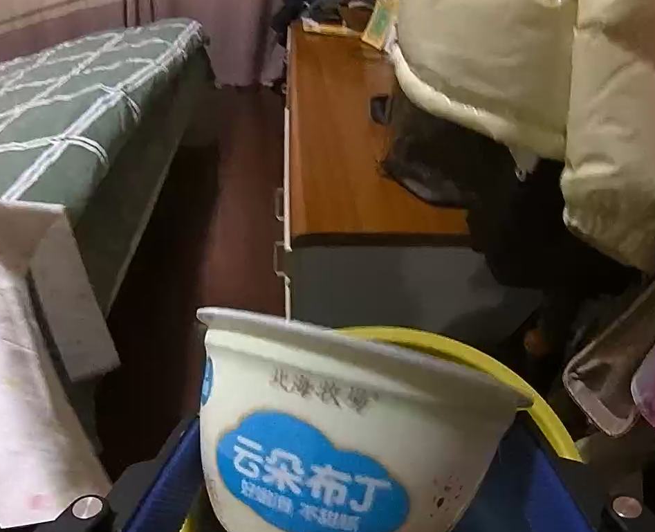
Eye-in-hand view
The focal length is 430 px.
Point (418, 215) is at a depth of 58.4 cm.
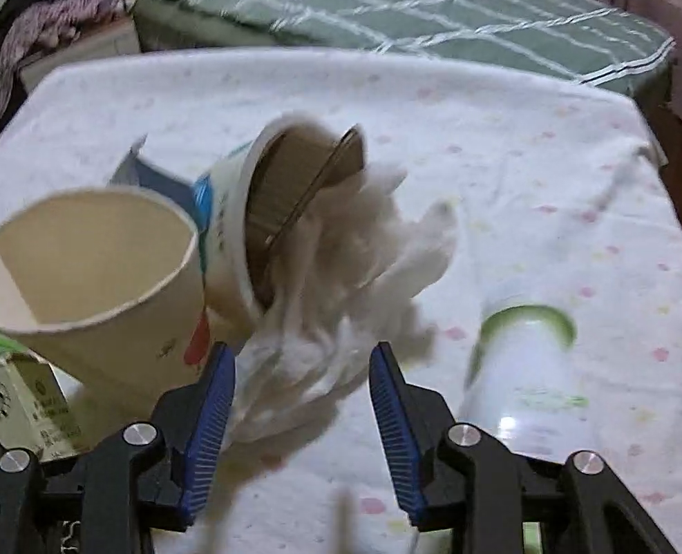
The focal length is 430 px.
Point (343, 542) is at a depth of 13.2 cm.
